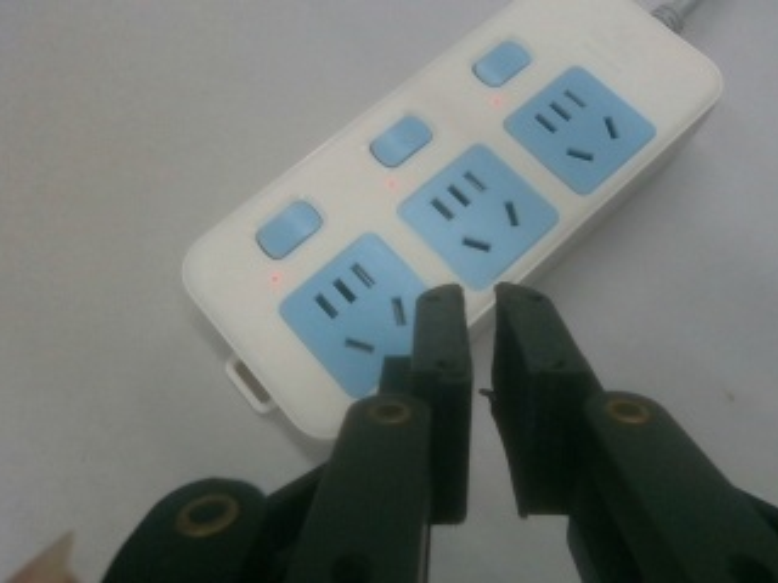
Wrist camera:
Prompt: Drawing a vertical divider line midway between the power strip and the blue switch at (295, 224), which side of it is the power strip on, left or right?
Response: right

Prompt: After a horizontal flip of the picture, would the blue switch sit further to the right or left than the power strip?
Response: right

